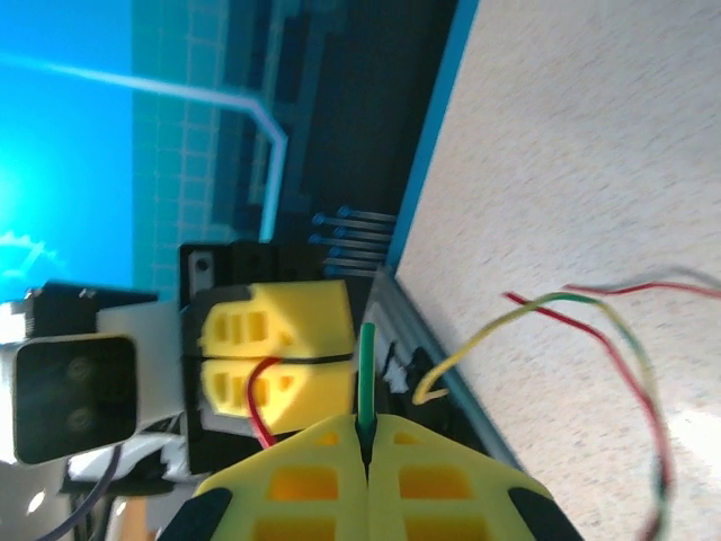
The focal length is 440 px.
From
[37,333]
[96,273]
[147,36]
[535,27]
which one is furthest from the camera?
[96,273]

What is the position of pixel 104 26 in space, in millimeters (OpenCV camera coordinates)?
(-312, -301, 528)

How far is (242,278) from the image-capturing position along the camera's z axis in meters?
0.206

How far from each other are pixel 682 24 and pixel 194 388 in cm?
38.3

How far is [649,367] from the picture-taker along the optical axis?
305mm

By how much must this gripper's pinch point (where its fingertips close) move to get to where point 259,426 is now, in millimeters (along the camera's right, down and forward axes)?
(-34, 13, 46)

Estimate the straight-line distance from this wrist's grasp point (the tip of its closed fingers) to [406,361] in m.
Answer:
0.580

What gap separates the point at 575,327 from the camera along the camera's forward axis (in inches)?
14.58

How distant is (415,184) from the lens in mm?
698

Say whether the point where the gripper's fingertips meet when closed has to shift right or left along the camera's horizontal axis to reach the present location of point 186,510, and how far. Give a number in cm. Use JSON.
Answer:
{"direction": "left", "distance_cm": 2.5}

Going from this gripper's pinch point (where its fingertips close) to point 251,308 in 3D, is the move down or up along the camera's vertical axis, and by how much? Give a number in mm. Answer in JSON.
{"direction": "up", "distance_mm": 23}

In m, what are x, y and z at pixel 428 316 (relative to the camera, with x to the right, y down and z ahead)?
(0.092, 0.057, 0.612)

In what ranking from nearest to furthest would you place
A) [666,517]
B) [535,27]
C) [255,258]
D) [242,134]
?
[255,258]
[666,517]
[535,27]
[242,134]

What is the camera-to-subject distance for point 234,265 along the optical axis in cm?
20.4

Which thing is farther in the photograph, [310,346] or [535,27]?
[535,27]

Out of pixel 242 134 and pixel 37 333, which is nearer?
pixel 37 333

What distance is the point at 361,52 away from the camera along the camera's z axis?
0.614 m

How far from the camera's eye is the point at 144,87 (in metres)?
0.570

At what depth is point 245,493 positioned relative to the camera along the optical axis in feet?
0.204

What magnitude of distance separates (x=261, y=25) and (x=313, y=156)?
185 millimetres

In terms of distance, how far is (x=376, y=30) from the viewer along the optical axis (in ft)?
1.984

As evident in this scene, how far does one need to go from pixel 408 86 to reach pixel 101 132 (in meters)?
0.431

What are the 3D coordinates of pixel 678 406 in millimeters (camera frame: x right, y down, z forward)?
(207, 86, 285)

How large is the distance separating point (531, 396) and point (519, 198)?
0.194 m

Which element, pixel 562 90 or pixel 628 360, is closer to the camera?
pixel 628 360

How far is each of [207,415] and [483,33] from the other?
1.789 feet

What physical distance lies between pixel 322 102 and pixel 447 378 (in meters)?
0.420
